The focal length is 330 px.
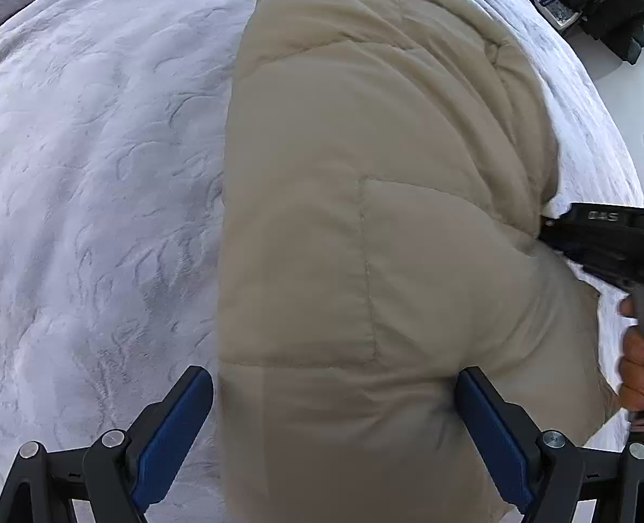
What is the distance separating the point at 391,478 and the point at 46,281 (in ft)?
0.698

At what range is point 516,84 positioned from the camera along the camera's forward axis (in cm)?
14.9

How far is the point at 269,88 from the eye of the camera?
12.2 centimetres

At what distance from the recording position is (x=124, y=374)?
6.10 inches

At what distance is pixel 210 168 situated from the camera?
21.7 centimetres

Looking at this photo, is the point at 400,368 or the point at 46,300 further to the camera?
the point at 46,300

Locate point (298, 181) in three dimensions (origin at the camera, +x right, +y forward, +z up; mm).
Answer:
(-8, 108, 26)

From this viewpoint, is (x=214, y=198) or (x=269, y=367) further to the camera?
(x=214, y=198)

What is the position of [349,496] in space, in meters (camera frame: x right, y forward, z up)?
(0.009, 0.095, -0.081)

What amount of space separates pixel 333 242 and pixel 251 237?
2.9cm

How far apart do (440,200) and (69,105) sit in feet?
0.908

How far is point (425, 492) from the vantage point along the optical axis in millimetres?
100

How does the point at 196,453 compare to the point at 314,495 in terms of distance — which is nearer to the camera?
the point at 314,495

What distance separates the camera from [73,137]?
0.185 m

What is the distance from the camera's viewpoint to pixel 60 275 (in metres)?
0.159

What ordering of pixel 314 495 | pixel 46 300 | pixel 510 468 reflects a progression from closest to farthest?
pixel 510 468, pixel 314 495, pixel 46 300

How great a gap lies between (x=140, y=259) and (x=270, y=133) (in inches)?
4.70

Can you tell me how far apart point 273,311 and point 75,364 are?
5.47 inches

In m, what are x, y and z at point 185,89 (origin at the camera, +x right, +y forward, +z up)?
(-0.111, 0.230, 0.140)

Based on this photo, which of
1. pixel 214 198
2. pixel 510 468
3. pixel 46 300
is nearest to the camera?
pixel 510 468

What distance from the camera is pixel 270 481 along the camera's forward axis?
0.097 m

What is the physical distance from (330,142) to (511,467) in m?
0.113

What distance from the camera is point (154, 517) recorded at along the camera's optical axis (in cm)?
12.8
